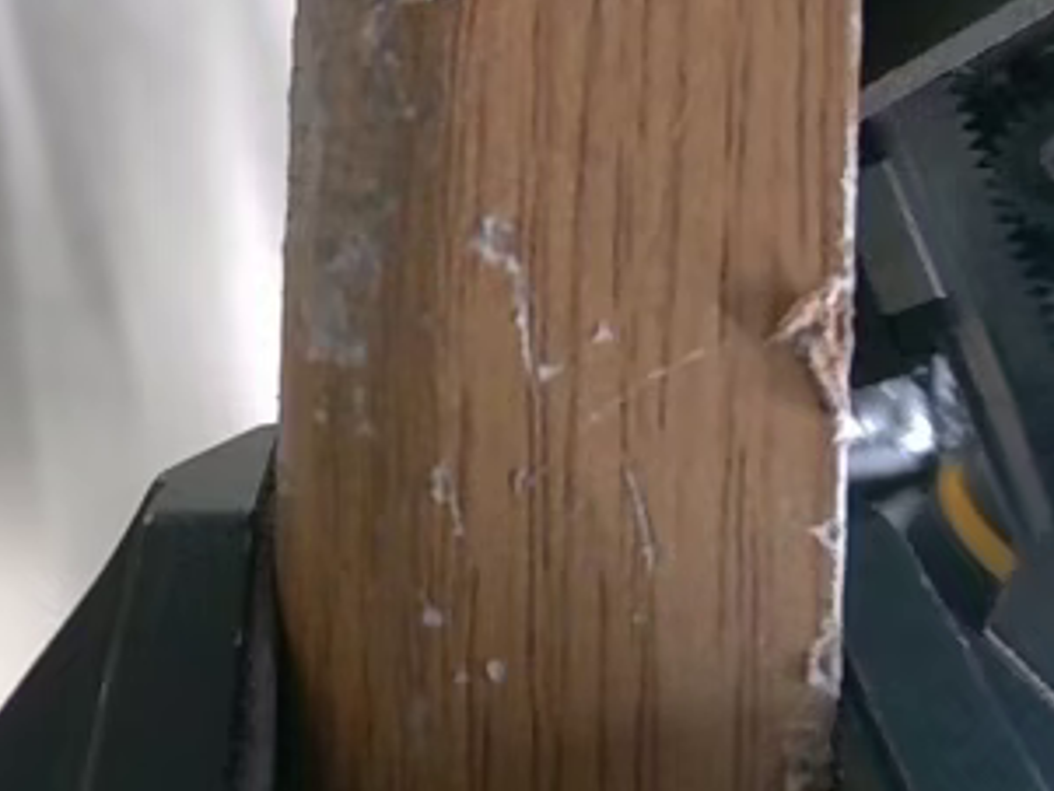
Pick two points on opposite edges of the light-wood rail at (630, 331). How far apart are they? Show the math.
Physical span ~ 2.7 cm
Endpoints: (286, 320), (849, 338)
Apparent span = sqrt((849 - 286)**2 + (338 - 320)**2) = 563 px
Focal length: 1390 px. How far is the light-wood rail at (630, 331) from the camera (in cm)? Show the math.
Depth = focal length * physical span / apparent span = 1390 * 2.7 / 563 = 6.7 cm
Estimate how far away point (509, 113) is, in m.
0.064
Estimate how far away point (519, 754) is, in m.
0.065
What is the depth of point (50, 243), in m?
0.218
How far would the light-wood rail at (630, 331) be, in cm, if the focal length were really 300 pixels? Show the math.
Depth = focal length * physical span / apparent span = 300 * 2.7 / 563 = 1.4 cm
